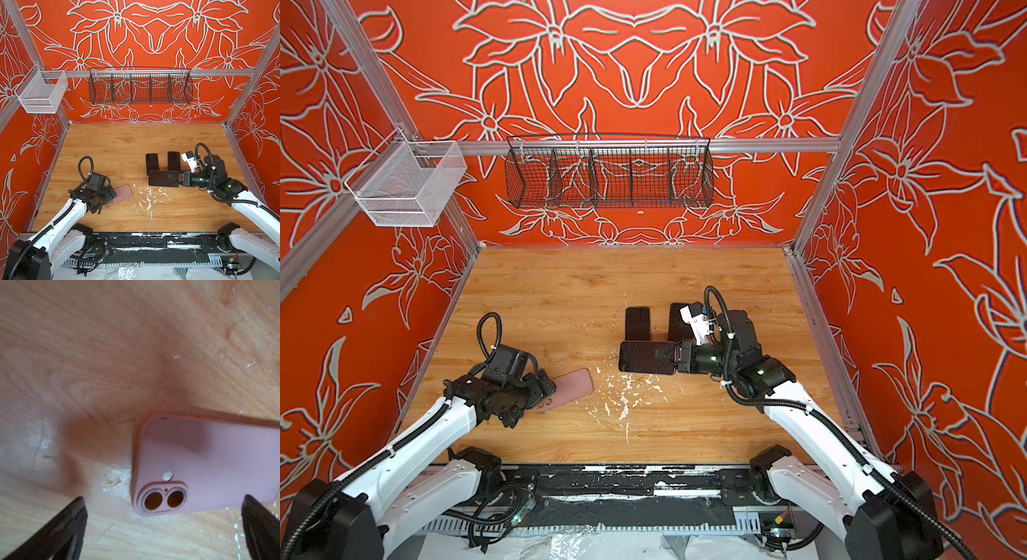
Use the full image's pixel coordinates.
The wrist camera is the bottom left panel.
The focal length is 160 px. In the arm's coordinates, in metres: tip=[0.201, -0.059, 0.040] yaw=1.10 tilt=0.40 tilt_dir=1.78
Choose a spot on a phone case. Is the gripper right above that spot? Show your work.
Phone case: at (213, 459)
Spot straight below the gripper: (150, 484)
Gap right in the image ≈ 0.051 m
Gap up in the image ≈ 0.009 m
Image right, in the arm's axes = (cos(yaw), sin(yaw)) = (cos(1.10), sin(1.10)) = (0.454, 0.891)
Image up, in the arm's axes = (-sin(yaw), cos(yaw)) = (-0.891, 0.454)
Move = gap right × image right + gap up × image up = 0.051 × (0.454, 0.891) + 0.009 × (-0.891, 0.454) = (0.015, 0.050) m
Target = tip + move = (0.201, -0.059) + (0.015, 0.050) = (0.216, -0.009) m
Distance to move = √(0.015² + 0.050²) = 0.052 m
Lined up (within 0.02 m)? 0.052 ≥ 0.02, so no
